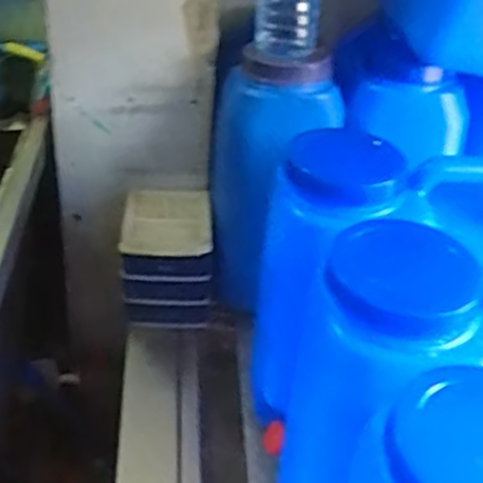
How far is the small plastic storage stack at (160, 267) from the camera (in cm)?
115.3
